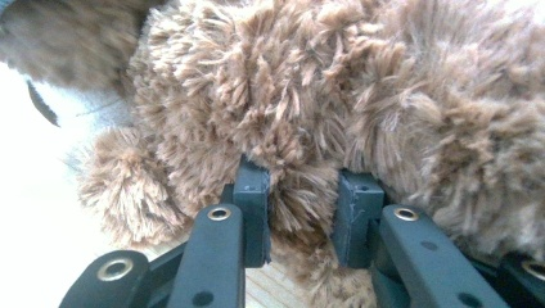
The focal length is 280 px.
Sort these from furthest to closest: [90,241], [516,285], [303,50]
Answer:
[90,241] → [303,50] → [516,285]

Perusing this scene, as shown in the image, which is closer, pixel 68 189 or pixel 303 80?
pixel 303 80

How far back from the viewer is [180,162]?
10.0cm

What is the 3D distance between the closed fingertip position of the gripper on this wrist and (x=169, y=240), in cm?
6.3

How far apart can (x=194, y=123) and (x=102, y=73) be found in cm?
6.6

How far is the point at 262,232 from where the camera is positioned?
0.253 ft

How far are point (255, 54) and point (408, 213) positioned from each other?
0.06 m

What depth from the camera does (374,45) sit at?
0.07 m

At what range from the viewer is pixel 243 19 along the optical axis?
0.08 meters

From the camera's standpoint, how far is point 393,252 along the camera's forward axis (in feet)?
0.20

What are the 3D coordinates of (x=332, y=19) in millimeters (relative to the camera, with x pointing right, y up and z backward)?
(16, 35, -72)

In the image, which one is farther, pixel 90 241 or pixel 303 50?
pixel 90 241

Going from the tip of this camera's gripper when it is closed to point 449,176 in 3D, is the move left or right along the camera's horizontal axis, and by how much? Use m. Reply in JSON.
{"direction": "right", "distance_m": 0.034}

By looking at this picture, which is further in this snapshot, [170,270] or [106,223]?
[106,223]

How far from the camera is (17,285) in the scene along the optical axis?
0.14 meters

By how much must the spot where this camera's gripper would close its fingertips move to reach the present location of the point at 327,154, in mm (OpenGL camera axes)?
(7, 6, 30)

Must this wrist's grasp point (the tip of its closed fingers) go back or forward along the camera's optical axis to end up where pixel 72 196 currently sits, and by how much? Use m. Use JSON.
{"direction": "forward", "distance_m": 0.064}

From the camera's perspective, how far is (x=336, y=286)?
89 millimetres

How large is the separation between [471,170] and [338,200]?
33mm

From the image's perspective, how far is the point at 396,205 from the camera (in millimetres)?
70

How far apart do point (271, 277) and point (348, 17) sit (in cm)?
10.8

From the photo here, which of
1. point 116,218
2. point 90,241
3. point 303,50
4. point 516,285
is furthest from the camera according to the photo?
point 90,241

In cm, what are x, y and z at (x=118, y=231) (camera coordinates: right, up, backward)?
(-6.3, -3.2, -11.5)

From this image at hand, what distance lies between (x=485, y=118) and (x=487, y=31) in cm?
2.0

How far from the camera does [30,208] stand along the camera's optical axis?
17.2cm

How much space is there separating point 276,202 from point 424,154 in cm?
4.3

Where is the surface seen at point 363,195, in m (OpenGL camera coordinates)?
(0.024, -0.011, -0.072)
